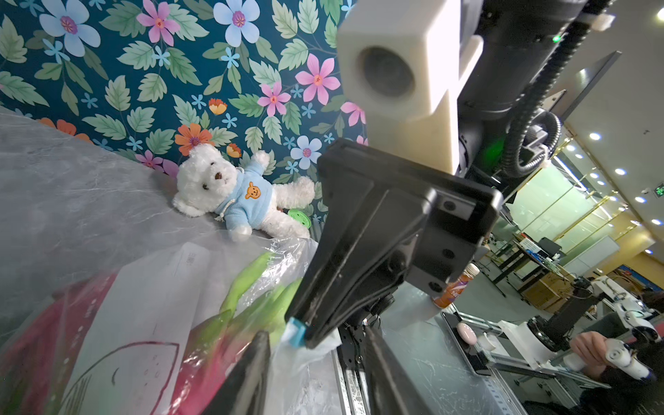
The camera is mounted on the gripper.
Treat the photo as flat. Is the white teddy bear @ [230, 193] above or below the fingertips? In the photo, the white teddy bear @ [230, 193] is above the fingertips.
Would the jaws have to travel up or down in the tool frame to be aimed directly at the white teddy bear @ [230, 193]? It's down.
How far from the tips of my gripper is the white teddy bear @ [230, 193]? Estimated at 44.6 cm.
